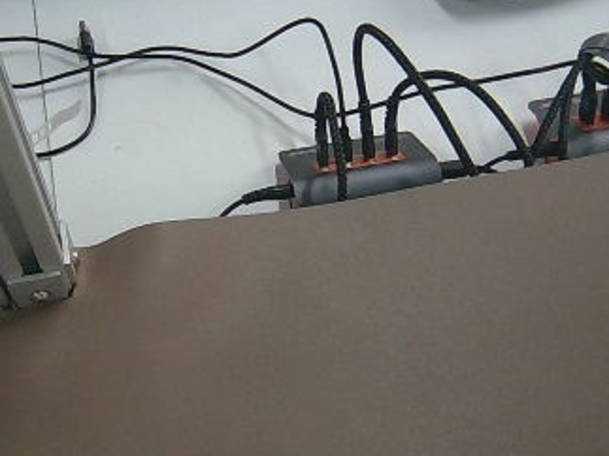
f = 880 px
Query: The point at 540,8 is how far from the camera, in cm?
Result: ~69.5 centimeters
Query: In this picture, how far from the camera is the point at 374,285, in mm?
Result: ~432 millimeters
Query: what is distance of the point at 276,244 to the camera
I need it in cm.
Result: ~44.3 centimeters
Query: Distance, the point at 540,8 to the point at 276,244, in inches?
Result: ~14.2 inches
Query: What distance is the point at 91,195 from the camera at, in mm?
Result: ~581 millimeters
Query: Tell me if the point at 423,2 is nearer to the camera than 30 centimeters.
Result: no
